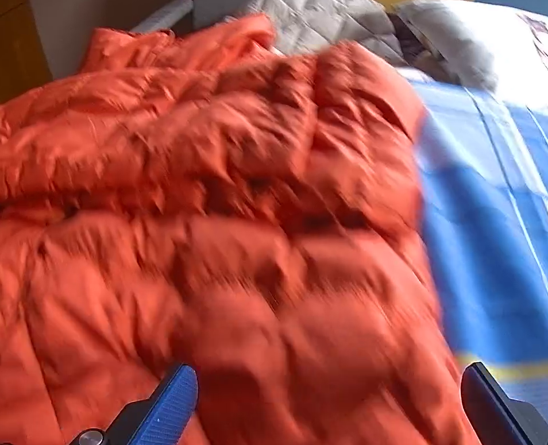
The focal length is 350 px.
[request] Between the spot at column 431, row 4 and the spot at column 131, row 220, what's closest to the camera?
[reply] spot at column 131, row 220
[request] Is the spot at column 54, row 194 set back farther from the camera than the spot at column 533, row 70? (Y/N)
[reply] N.
[request] which one is more distant the spot at column 399, row 77 or the jacket near column 349, row 328
[reply] spot at column 399, row 77
[request] how far away is the jacket near column 349, row 328 from the spot at column 256, row 201
Use inches. Digits only.
[reply] 3.8
[request] The spot at column 413, row 208 is how far from the camera, in inches? Digits only.
[reply] 8.2
[request] How far is the spot at column 413, row 208 located from the spot at column 533, row 70, in inches? Digits only.
[reply] 22.8
[request] Estimate the true distance between the spot at column 54, row 194 and the spot at column 431, row 4. Use inches. Digits only.
[reply] 28.7
